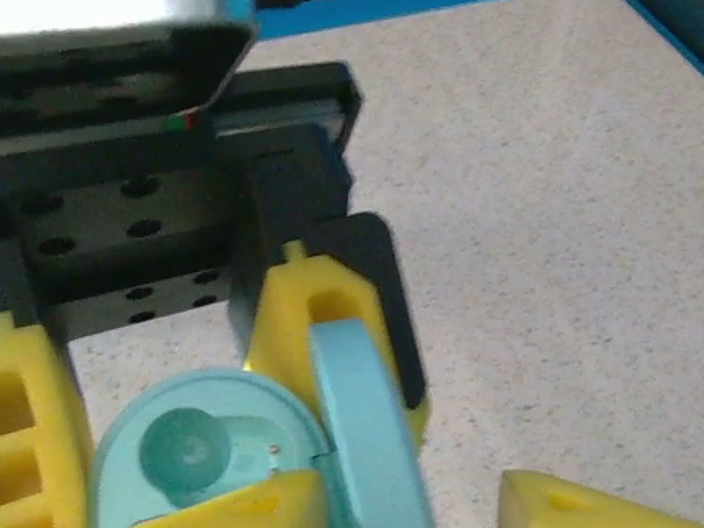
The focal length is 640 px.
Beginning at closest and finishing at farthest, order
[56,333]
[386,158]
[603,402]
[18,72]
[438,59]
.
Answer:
[18,72] → [56,333] → [603,402] → [386,158] → [438,59]

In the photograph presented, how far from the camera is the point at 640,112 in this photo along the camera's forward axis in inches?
23.79

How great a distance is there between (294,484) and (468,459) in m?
0.340

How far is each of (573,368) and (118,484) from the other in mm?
386

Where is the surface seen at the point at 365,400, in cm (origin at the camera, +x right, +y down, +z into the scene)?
(0.2, 1.8, 8.3)

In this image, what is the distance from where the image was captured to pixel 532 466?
39.7 cm

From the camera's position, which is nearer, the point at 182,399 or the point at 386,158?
the point at 182,399

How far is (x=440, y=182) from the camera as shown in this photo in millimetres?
548

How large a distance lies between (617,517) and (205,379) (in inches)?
2.69

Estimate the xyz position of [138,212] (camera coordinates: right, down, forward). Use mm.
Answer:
(-40, -10, 124)

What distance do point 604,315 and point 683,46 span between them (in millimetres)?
398

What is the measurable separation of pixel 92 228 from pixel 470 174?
46.1 cm

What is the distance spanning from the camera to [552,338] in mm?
453

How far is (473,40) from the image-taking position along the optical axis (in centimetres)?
67.5

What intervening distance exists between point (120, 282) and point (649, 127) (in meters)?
0.573

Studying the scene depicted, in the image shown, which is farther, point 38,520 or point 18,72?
point 38,520

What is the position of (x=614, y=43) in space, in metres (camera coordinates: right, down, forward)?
(0.284, -0.240, 0.673)

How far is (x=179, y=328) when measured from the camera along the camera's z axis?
18.24 inches

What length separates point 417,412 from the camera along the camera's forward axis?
0.123m

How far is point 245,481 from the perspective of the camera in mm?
112

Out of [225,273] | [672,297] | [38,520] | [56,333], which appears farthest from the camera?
[672,297]

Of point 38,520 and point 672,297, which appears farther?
point 672,297

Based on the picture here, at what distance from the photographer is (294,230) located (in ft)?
0.396
